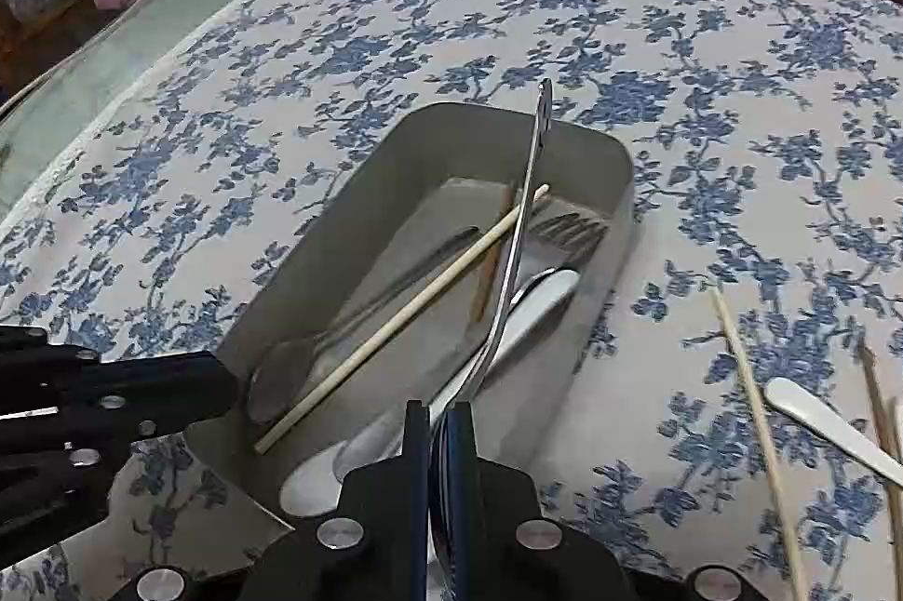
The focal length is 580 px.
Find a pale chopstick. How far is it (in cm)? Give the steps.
Location: (499, 229)
Edge pixels: (255, 452), (518, 213)
Span in the image = √((518 − 255)² + (452 − 213)²) = 355 px
Actual span ≈ 17.6 cm
Depth = focal length × actual span ÷ span in the image = 580 × 17.6 ÷ 355 = 28.8 cm
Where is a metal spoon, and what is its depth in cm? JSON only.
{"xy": [282, 372], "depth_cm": 25.8}
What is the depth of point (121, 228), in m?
0.377
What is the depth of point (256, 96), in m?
0.440
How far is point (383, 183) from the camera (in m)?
0.287
